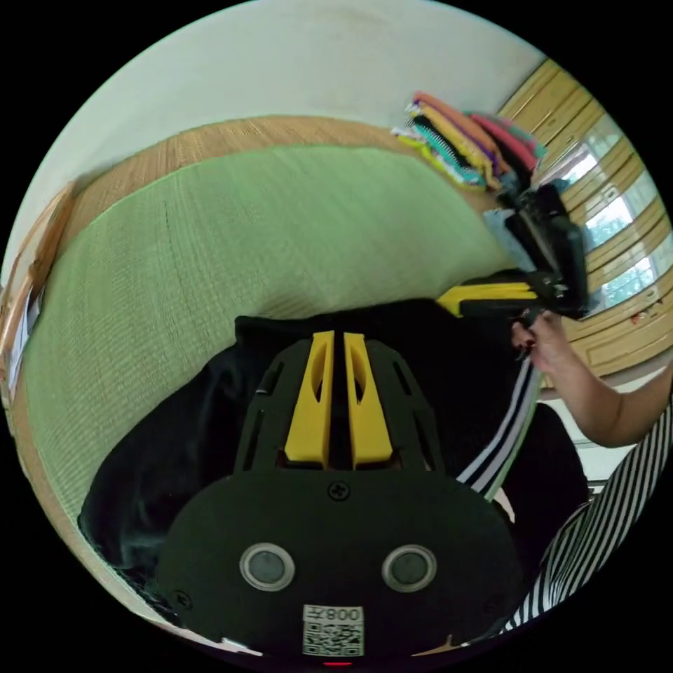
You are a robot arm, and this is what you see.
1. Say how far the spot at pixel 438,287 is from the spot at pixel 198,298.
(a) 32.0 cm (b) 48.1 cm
a
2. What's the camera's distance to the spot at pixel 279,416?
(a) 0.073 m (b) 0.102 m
a
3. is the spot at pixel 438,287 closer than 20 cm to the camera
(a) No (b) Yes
a
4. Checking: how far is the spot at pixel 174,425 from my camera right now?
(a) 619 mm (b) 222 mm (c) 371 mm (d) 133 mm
d
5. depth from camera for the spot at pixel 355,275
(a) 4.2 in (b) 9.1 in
b
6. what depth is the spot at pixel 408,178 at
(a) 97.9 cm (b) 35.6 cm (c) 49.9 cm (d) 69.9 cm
b
